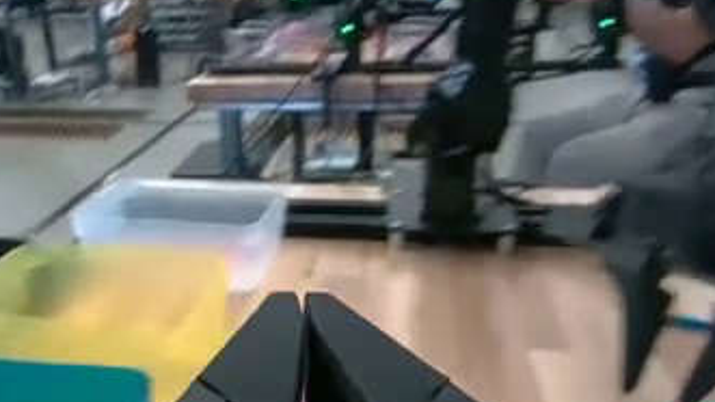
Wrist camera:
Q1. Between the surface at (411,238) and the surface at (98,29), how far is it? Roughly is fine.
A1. 4.89m

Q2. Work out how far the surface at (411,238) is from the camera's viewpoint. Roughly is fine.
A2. 0.73m

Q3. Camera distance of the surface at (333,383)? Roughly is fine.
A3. 0.08m

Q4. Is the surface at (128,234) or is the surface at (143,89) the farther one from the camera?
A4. the surface at (143,89)

